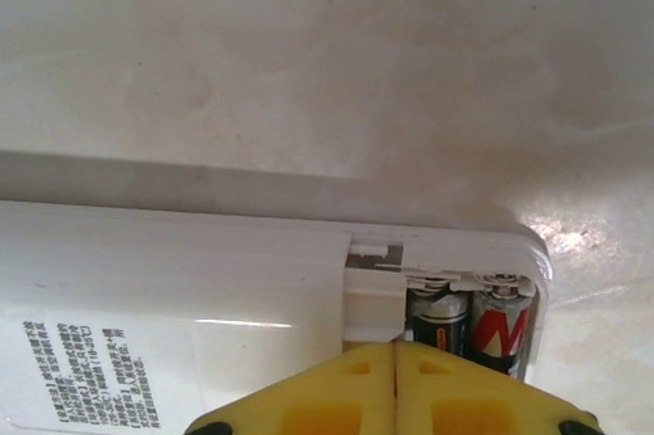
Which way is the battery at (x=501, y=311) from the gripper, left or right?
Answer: right
